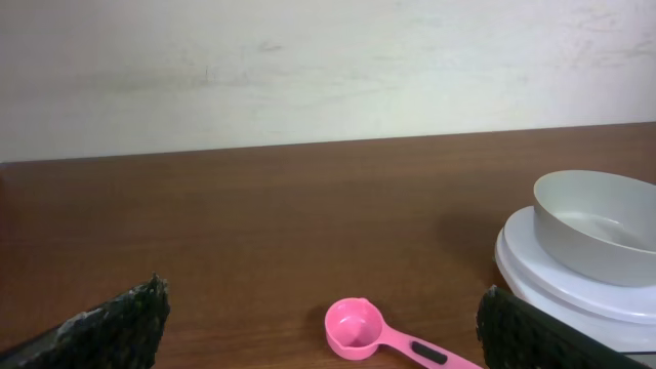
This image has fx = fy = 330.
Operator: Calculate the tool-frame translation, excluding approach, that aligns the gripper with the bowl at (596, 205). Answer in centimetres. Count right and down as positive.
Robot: (26, 9)
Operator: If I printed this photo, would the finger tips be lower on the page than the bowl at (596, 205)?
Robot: yes
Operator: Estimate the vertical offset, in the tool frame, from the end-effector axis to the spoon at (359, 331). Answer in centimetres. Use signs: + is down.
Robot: 16
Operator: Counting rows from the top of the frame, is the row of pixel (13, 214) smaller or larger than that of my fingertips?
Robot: smaller
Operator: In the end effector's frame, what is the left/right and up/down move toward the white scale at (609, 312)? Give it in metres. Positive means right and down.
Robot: (0.21, 0.12)
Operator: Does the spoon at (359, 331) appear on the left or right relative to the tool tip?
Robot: right
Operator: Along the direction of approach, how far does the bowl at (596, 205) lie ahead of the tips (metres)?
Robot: 0.21
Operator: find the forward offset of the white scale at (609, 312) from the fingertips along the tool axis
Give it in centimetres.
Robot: 11
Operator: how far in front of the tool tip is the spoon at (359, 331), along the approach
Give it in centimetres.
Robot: 12
